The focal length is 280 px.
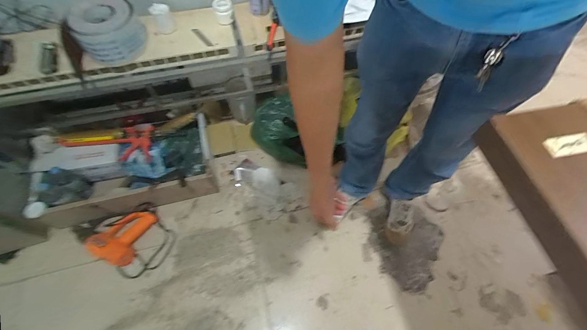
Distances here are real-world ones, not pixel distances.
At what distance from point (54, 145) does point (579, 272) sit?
1.43 m

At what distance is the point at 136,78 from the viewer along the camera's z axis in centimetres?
85.6

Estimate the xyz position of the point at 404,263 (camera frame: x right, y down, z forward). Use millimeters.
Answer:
(411, 364, 1028)

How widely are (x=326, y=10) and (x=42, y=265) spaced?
1.29 m

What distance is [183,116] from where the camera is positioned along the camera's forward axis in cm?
113.6

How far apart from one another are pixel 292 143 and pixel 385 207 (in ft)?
1.49

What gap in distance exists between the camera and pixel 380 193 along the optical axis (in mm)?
1138

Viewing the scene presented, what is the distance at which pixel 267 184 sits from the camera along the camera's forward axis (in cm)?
114.2

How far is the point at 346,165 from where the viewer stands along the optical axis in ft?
3.21

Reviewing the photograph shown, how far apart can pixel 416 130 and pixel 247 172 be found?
78.6 cm

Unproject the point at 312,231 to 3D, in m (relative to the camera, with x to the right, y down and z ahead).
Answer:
(0.073, 0.259, 1.092)

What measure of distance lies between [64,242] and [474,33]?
139.7cm

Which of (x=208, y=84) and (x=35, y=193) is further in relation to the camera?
(x=208, y=84)

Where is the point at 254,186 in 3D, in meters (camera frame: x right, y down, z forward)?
(-0.161, 0.089, 1.144)

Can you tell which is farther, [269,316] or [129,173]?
[129,173]

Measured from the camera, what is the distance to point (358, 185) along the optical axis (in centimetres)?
101.8

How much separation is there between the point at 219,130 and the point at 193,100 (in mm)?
162

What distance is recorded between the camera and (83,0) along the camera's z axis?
0.72m

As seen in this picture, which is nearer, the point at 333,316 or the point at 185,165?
the point at 333,316

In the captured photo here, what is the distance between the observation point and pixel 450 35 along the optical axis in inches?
19.20

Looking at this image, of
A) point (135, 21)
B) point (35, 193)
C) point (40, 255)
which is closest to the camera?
point (135, 21)

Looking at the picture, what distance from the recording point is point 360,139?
2.674ft

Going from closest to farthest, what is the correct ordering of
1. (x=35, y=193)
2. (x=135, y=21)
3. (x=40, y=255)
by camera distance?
(x=135, y=21) → (x=35, y=193) → (x=40, y=255)
